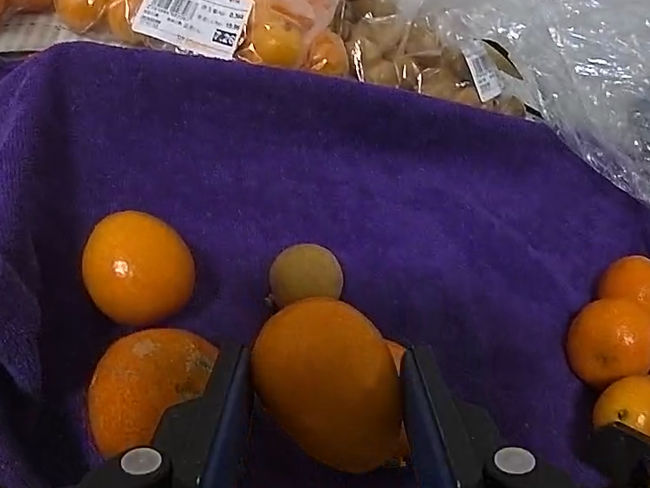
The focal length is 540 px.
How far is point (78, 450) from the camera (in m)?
0.12
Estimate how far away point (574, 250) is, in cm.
26.6
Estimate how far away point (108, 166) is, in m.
0.19
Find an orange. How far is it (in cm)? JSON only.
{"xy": [138, 264], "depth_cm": 14.3}
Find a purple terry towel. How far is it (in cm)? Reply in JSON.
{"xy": [467, 229], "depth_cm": 24.6}
